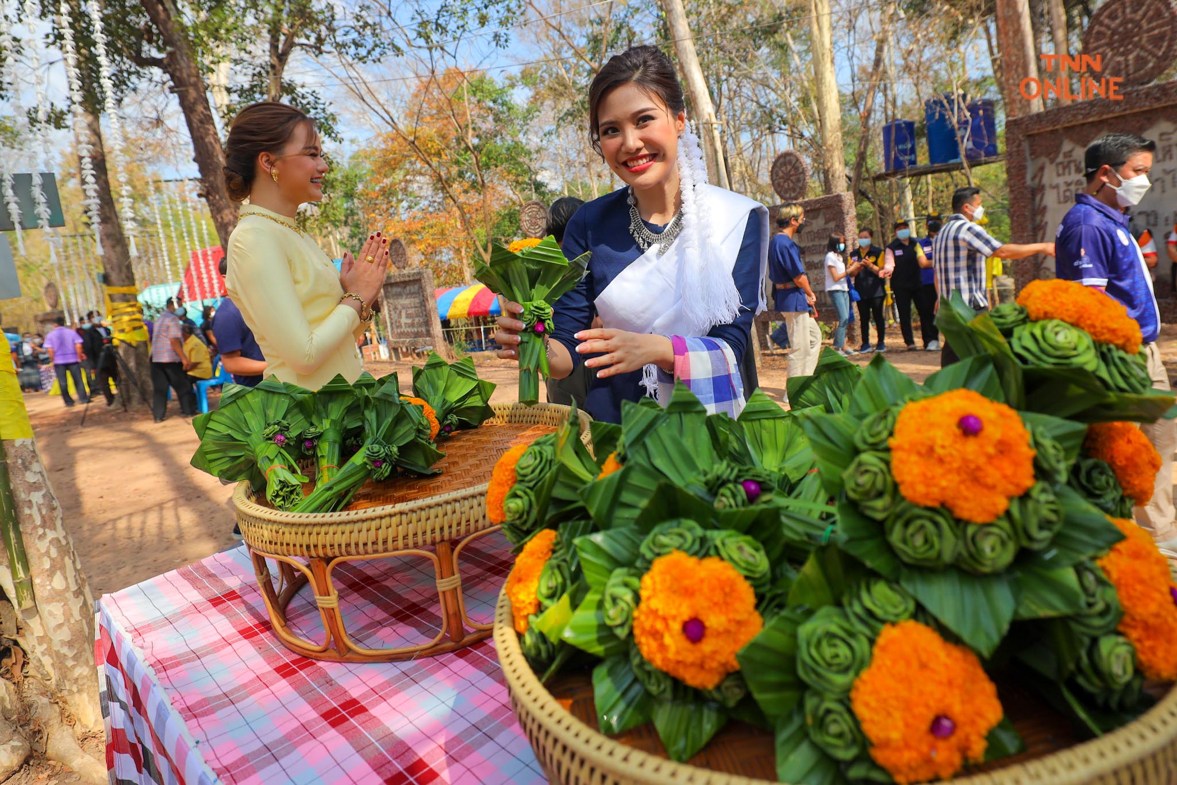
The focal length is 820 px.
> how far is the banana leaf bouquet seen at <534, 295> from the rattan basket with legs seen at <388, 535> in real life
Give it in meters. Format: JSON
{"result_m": 0.39}
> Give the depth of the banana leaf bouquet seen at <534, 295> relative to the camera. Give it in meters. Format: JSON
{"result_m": 1.16}
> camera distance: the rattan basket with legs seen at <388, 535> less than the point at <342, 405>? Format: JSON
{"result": true}
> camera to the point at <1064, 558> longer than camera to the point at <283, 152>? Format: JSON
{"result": false}
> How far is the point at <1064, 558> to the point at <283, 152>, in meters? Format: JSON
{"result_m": 1.33}
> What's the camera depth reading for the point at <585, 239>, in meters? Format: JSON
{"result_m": 1.41}
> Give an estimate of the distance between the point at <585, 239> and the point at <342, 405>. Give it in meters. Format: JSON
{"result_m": 0.49}
